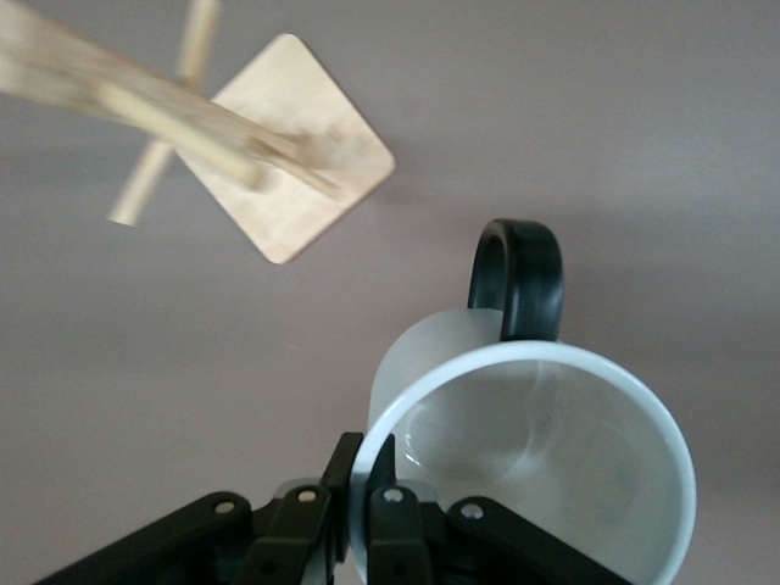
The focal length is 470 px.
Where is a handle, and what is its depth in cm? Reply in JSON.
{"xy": [518, 267], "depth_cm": 12.3}
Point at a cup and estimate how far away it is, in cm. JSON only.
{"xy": [510, 414], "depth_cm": 20.4}
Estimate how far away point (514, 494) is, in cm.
20.1
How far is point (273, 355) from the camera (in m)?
0.506
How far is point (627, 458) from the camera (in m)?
0.155
